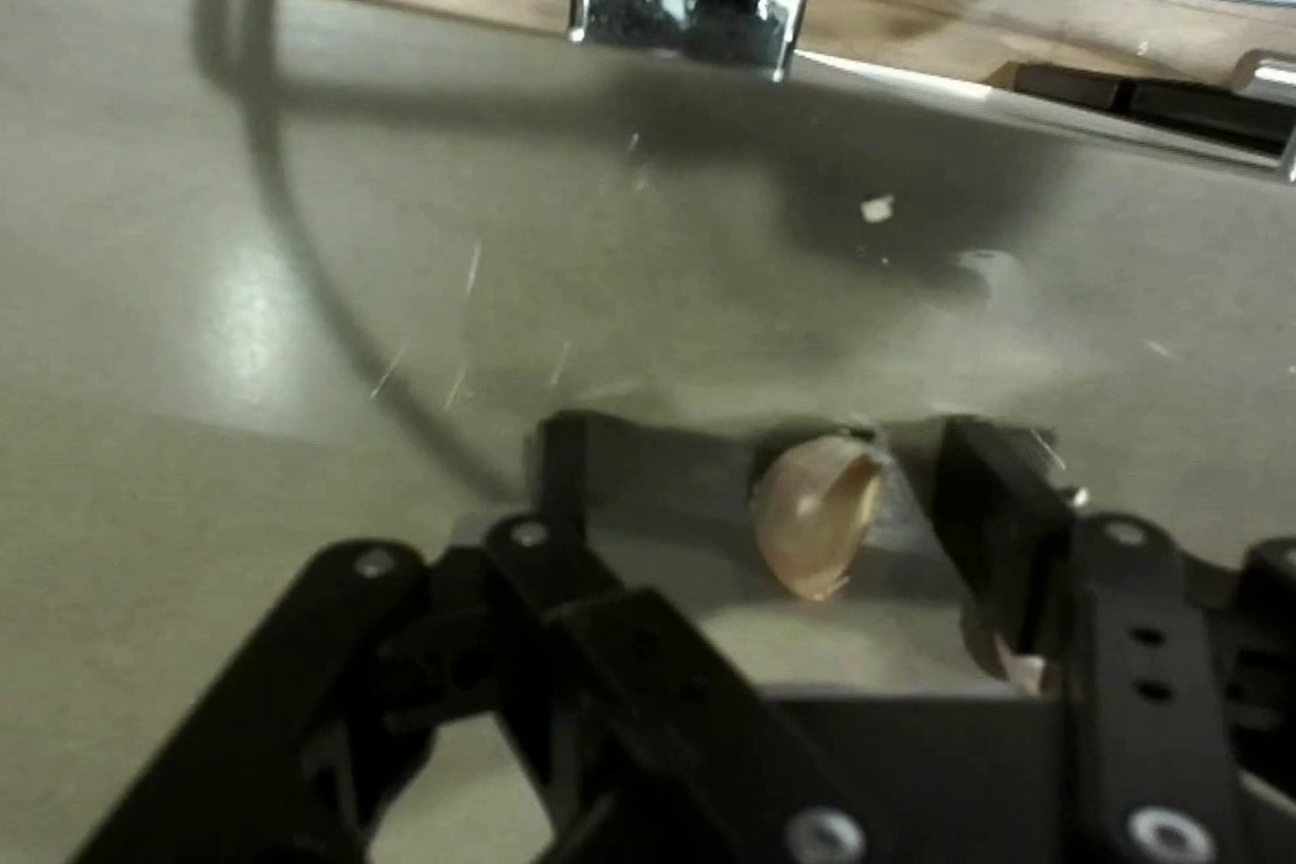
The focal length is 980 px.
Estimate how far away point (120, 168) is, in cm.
15.6
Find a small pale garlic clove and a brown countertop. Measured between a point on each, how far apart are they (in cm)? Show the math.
Small pale garlic clove: pixel (815, 518), depth ~ 16.1 cm
Brown countertop: pixel (64, 344), depth ~ 16.7 cm
Offset across the image ~ 13.0 cm
Depth offset = 16.7 - 16.1 = 0.6 cm
Distance = sqrt(offset across the image**2 + depth offset**2) = sqrt(13.0**2 + 0.6**2) = 13.0 cm
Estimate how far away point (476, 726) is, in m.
0.19
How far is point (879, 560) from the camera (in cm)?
17.3
